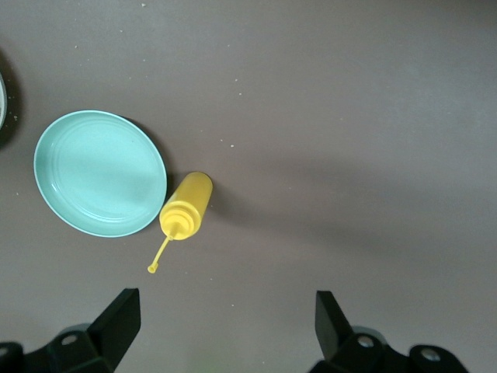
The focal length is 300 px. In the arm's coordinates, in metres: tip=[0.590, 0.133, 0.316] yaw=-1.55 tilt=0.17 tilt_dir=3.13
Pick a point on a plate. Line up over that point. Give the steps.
Plate: pixel (101, 170)
Going straight down, the gripper lands at: (242, 167)
Gap right in the picture ≈ -0.221 m
Gap up in the picture ≈ -0.002 m
Picture right, in the arm's axes = (cos(yaw), sin(yaw)) = (cos(-1.55), sin(-1.55)) = (0.021, -1.000)
Picture up, in the arm's axes = (-sin(yaw), cos(yaw)) = (1.000, 0.021)
Move = gap right × picture right + gap up × picture up = -0.221 × (0.021, -1.000) + (-0.002) × (1.000, 0.021) = (-0.007, 0.221) m
Target = tip + move = (0.590, 0.133) + (-0.007, 0.221) = (0.583, 0.354) m
Length of the move = √((-0.007)² + 0.221²) = 0.221 m
Already lined up (within 0.02 m)? 0.221 ≥ 0.02, so no
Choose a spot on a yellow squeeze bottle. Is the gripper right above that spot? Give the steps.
Yellow squeeze bottle: pixel (182, 214)
Going straight down, the gripper lands at: (242, 167)
Gap right in the picture ≈ -0.065 m
Gap up in the picture ≈ -0.023 m
Picture right, in the arm's axes = (cos(yaw), sin(yaw)) = (cos(-1.55), sin(-1.55)) = (0.021, -1.000)
Picture up, in the arm's axes = (-sin(yaw), cos(yaw)) = (1.000, 0.021)
Move = gap right × picture right + gap up × picture up = -0.065 × (0.021, -1.000) + (-0.023) × (1.000, 0.021) = (-0.024, 0.065) m
Target = tip + move = (0.590, 0.133) + (-0.024, 0.065) = (0.566, 0.198) m
Length of the move = √((-0.024)² + 0.065²) = 0.069 m
Lined up (within 0.02 m)? 0.069 ≥ 0.02, so no
